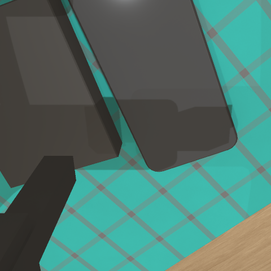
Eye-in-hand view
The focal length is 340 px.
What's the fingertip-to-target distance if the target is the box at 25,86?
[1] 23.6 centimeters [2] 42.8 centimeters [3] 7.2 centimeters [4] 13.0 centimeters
[4]
